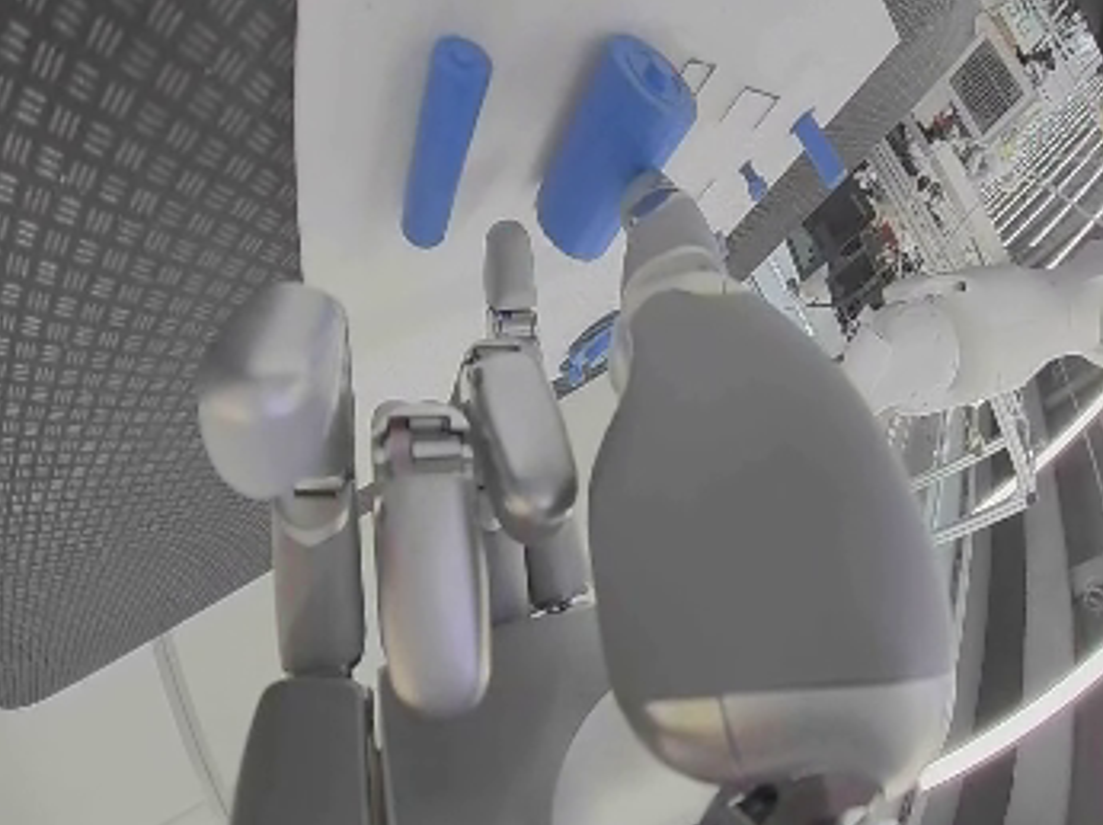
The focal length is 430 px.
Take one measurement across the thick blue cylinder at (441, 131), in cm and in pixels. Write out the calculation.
Physical size ≈ 4.9 cm
Edges: (410, 240), (467, 43)
Size in pixels = √((467 − 410)² + (240 − 43)²) = 205 px
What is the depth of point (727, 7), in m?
0.135
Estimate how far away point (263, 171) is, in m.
0.085
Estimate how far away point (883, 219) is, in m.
1.639
